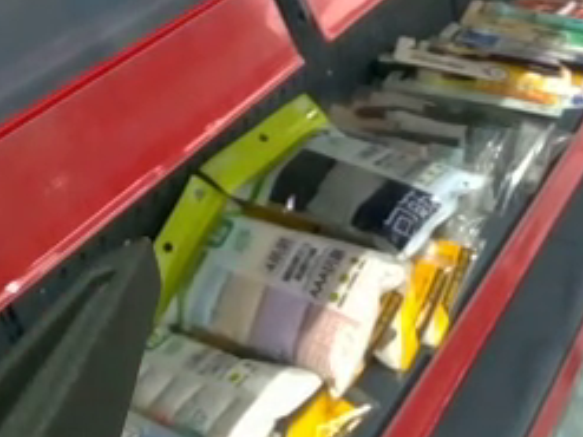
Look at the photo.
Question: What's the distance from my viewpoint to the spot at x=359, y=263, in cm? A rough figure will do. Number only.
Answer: 67

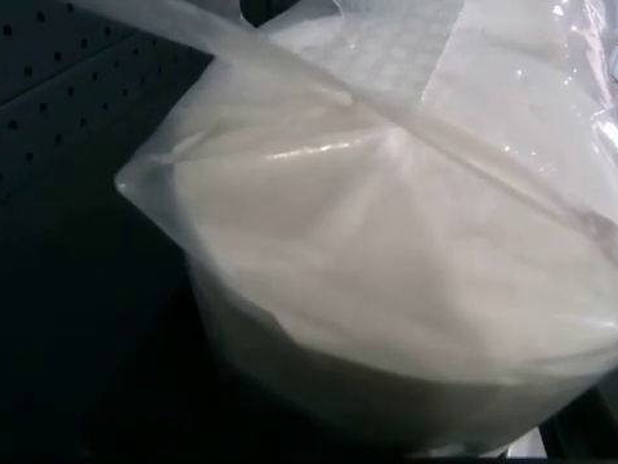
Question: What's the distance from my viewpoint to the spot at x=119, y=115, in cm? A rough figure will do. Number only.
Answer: 41

